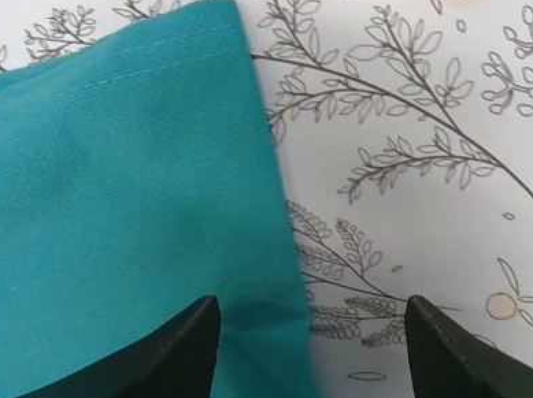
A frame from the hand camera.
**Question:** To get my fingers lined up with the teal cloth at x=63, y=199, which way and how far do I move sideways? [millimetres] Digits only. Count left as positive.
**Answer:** 70

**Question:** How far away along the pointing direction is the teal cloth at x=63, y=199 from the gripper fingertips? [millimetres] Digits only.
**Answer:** 25

